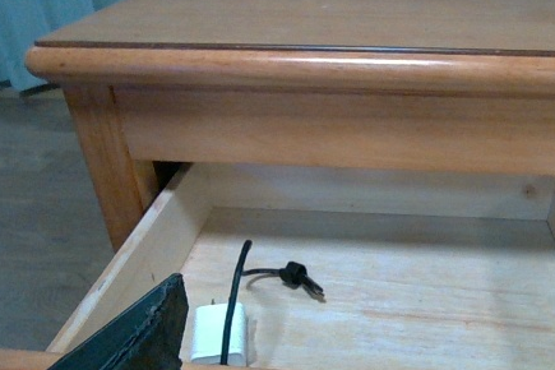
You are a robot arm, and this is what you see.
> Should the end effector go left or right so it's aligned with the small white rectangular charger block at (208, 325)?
Left
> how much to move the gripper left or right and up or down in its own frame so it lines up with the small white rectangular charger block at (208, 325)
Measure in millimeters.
Left 103 mm and down 199 mm
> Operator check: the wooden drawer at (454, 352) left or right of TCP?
Right
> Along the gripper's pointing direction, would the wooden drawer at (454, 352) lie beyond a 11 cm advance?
Yes
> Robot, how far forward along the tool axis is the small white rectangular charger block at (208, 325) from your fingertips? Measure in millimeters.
176 mm
